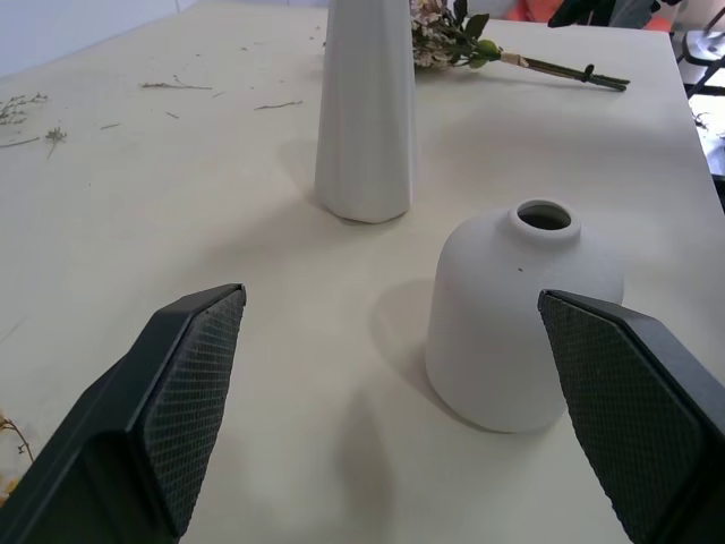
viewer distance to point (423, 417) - 20.6 cm
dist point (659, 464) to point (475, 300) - 10.7 cm
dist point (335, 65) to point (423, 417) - 21.0 cm
